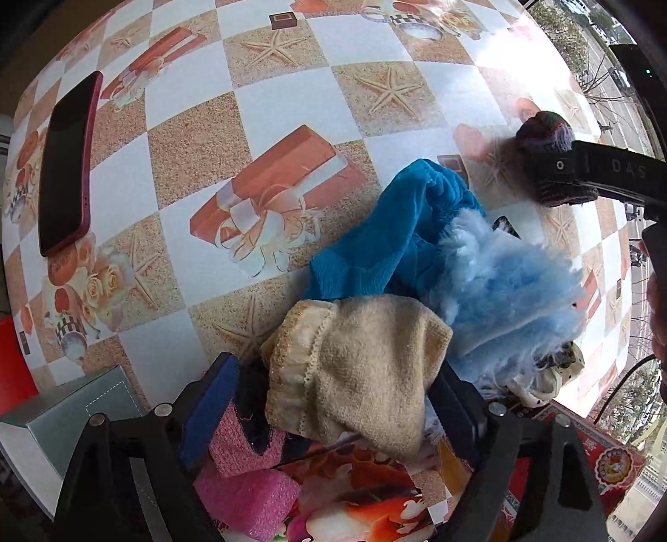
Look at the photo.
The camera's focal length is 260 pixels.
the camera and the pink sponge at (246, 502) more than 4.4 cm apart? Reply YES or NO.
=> YES
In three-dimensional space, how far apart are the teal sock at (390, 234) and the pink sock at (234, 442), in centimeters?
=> The distance is about 11.9 cm.
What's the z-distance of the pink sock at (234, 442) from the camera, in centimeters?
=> It's 9.9 cm away.
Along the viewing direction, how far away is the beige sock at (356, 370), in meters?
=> Close to 0.086 m.
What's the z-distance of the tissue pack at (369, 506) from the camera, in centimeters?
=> The depth is 9.3 cm.
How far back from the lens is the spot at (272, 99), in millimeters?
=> Approximately 135 mm.
